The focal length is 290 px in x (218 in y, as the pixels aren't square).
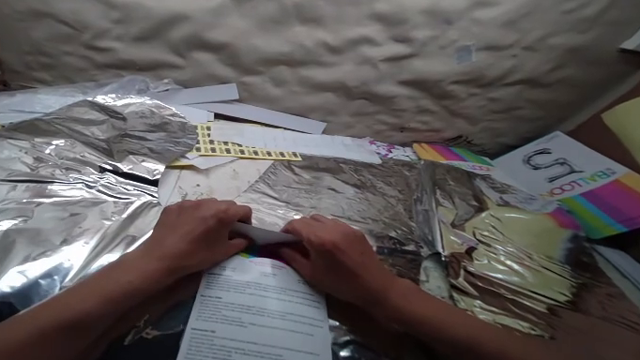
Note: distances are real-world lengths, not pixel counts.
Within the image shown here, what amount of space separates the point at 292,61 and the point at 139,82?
0.31m

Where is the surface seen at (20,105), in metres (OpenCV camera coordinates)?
(-0.526, -0.171, 0.394)

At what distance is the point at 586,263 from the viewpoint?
608mm

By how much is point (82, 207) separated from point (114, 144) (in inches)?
5.99

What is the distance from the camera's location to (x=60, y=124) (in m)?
0.39

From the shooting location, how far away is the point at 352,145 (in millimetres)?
678

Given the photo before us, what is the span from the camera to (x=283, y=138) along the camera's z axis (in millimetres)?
620

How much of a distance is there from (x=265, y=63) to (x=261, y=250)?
0.43 metres

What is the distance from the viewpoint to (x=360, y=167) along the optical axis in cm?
62.7

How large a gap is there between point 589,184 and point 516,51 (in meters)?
0.34

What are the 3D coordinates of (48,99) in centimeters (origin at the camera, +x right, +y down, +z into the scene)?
(-49.3, -19.2, 41.9)

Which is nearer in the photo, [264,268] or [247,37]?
[264,268]

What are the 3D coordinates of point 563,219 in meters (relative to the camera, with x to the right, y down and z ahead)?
(0.421, 0.086, 0.676)

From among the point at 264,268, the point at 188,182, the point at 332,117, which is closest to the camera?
the point at 264,268

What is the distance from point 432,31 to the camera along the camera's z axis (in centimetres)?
51.2

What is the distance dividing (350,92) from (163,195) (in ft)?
1.43

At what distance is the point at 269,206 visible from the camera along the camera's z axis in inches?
17.43

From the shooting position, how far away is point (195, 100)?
54.3 cm

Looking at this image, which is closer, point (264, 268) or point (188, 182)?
point (264, 268)

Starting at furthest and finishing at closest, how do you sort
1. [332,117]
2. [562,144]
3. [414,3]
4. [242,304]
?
[562,144] → [332,117] → [414,3] → [242,304]

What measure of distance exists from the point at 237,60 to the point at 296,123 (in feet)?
0.70

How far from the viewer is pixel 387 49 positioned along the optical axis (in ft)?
1.72

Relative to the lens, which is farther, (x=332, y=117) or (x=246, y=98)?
(x=332, y=117)
